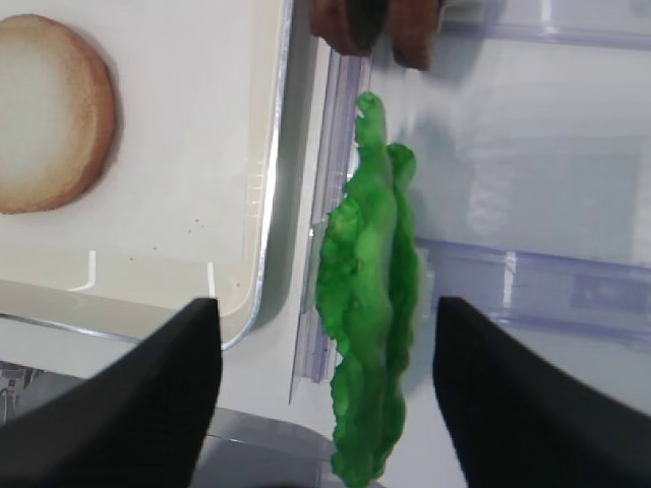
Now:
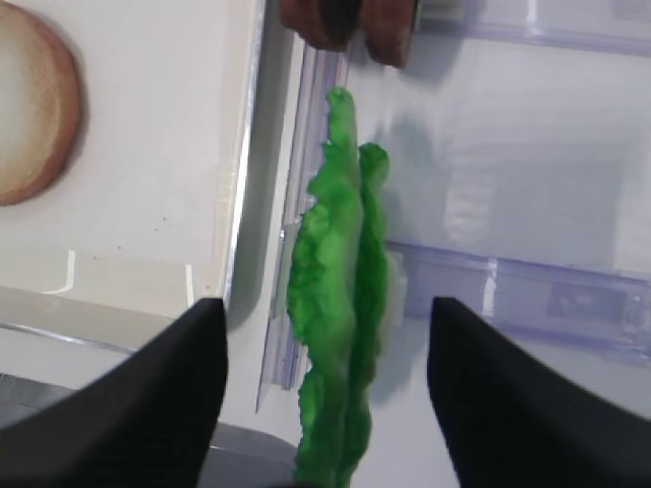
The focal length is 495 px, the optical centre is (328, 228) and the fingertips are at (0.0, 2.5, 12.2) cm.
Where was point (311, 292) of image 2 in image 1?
[347, 286]
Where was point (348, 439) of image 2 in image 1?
[385, 424]
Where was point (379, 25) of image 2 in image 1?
[406, 32]
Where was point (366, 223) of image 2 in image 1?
[398, 220]
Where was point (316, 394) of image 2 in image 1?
[349, 385]
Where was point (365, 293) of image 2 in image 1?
[397, 287]
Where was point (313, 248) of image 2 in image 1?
[343, 245]
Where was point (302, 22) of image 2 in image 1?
[330, 31]
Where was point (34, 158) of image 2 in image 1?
[73, 164]
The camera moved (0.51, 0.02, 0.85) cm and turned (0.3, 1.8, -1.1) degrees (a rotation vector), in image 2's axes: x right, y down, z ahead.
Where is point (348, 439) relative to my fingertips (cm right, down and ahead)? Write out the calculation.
Same point in image 1: (385, 424)
Lens distortion: small
Corrected for the turn = (385, 424) rotated by (-0.3, -1.8, 1.1) degrees = (366, 427)
Parallax in x = 366 − 348 = 18 px
Pixels from centre = 366 − 328 = 38 px
Depth = (focal length × move right − pixels from centre × move ahead) / parallax = (495 × 0.51 − 38 × 0.85) / 18 = (252.45 − 32.3) / 18 = 220.15 / 18 = 12.2 cm
Right of the camera = (x − centre x) × depth / focal length = (348 − 328) × 12.2 / 495 = 0.5 cm
Down from the camera = (y − centre y) × depth / focal length = (439 − 228) × 12.2 / 495 = 5.2 cm
From the fingertips = (right, down, depth) − fingertips = (0.5, 5.2, 12.2) − (0.0, 2.5, 12.2) = (0.5, 2.7, 0.0) cm
Between the fingers? no
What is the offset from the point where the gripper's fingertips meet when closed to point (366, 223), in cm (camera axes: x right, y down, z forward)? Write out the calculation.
Same point in image 1: (398, 220)
Lens distortion: small
Corrected for the turn = (398, 220) rotated by (-0.3, -1.8, 1.1) degrees = (382, 224)
Parallax in x = 382 − 366 = 16 px
Pixels from centre = 382 − 328 = 54 px
Depth = (focal length × move right − pixels from centre × move ahead) / parallax = (495 × 0.51 − 54 × 0.85) / 16 = (252.45 − 45.9) / 16 = 206.55 / 16 = 12.9 cm
Right of the camera = (x − centre x) × depth / focal length = (366 − 328) × 12.9 / 495 = 1.0 cm
Down from the camera = (y − centre y) × depth / focal length = (223 − 228) × 12.9 / 495 = -0.1 cm
From the fingertips = (right, down, depth) − fingertips = (1.0, -0.1, 12.9) − (0.0, 2.5, 12.2) = (1.0, -2.6, 0.7) cm
Between the fingers? no
